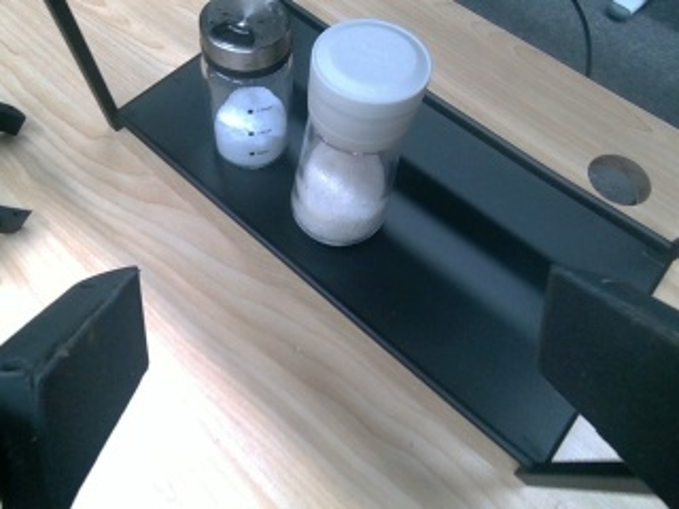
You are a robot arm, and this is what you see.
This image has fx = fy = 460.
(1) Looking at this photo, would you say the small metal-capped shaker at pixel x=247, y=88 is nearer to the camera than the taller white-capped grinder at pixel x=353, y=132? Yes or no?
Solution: No
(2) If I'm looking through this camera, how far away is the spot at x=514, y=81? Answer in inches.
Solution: Depth: 17.7 inches.
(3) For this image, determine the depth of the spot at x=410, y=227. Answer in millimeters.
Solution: Estimated at 357 millimeters.
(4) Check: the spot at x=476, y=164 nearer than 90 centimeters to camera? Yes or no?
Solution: Yes
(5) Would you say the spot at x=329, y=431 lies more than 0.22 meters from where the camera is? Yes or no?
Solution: Yes
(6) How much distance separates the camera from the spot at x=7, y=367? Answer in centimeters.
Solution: Somewhere near 5.6 centimeters.
